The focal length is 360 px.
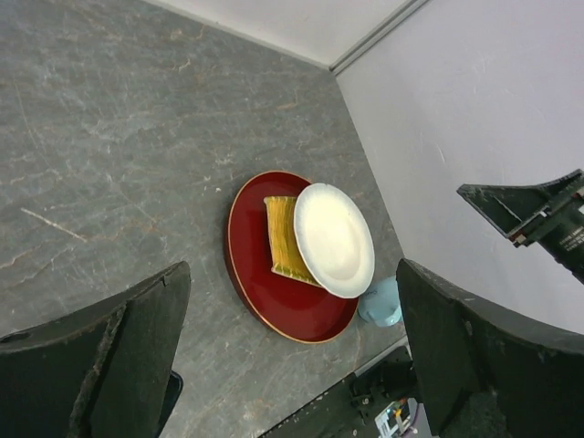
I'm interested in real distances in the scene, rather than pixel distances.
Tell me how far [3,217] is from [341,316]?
0.50 metres

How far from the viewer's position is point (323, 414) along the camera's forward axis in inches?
21.46

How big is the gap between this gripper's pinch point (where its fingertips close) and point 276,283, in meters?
0.43

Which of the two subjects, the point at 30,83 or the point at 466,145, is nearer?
the point at 30,83

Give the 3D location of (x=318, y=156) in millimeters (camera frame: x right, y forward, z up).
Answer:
(46, 791, 141)

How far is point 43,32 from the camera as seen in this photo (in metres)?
0.46

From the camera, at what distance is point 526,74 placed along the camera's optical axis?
2.407 ft

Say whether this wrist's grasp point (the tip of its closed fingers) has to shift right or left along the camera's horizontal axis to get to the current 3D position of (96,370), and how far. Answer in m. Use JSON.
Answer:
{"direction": "left", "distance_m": 0.043}

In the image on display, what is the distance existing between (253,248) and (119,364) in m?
0.47

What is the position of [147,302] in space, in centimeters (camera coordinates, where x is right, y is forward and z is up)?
(-4.4, 10.5, -2.4)

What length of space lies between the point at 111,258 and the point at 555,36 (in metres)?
0.88

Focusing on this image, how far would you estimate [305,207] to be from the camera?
0.60 meters

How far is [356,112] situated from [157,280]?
3.166 ft

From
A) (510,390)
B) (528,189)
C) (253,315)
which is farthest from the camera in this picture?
(253,315)

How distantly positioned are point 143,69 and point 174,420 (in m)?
0.49

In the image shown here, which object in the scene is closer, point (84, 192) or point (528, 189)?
point (528, 189)

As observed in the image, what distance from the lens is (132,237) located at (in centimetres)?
44.3

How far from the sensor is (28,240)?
36.7 centimetres

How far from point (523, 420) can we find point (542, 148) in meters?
0.82

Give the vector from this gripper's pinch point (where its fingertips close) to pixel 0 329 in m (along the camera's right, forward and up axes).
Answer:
(-0.274, 0.179, -0.083)

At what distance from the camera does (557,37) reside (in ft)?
2.28

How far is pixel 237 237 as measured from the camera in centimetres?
54.5

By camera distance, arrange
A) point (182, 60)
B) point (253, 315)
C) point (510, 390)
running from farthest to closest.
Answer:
point (182, 60) → point (253, 315) → point (510, 390)

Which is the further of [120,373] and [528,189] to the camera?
[528,189]

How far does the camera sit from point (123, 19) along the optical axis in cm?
55.4

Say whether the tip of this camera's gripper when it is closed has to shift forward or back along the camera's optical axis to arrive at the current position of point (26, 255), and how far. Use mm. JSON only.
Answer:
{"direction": "forward", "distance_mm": 212}

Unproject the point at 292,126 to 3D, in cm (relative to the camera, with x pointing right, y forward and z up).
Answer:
(-1.0, 76.4, 20.0)
